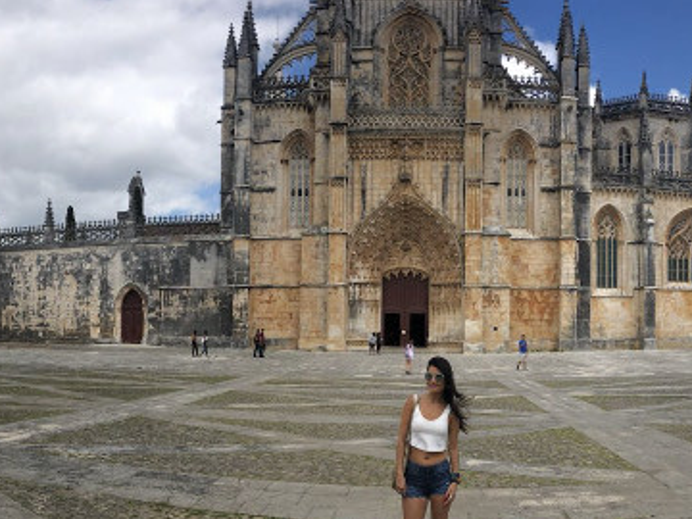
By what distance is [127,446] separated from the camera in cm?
1033

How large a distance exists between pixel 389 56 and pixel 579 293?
51.9 ft

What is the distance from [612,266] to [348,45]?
61.7 ft

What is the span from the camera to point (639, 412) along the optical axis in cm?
1478

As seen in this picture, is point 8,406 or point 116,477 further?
point 8,406

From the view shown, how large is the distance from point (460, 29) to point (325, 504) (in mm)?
34806

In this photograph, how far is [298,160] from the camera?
37087 millimetres

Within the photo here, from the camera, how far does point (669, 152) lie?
49.1m

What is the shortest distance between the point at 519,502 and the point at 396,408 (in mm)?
7550

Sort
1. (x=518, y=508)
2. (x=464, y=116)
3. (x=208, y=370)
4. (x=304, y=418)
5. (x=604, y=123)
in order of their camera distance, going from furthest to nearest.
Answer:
(x=604, y=123) → (x=464, y=116) → (x=208, y=370) → (x=304, y=418) → (x=518, y=508)

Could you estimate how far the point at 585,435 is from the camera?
12015mm

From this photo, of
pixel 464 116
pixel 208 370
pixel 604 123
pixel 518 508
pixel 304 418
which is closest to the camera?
pixel 518 508

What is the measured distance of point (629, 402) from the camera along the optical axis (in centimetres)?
1641

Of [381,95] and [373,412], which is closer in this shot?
[373,412]

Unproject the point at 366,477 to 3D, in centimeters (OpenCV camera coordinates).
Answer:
(23, 265, 868)

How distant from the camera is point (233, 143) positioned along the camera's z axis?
38015 mm

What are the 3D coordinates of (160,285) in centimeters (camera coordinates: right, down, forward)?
(-1029, 142, 3868)

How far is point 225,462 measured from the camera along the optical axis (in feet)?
30.8

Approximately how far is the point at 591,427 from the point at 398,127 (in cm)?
2474

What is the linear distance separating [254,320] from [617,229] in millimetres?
20717

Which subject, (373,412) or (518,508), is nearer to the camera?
(518,508)

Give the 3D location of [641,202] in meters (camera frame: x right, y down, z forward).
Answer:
(16.15, -3.14, 40.41)

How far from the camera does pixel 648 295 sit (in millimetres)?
39583
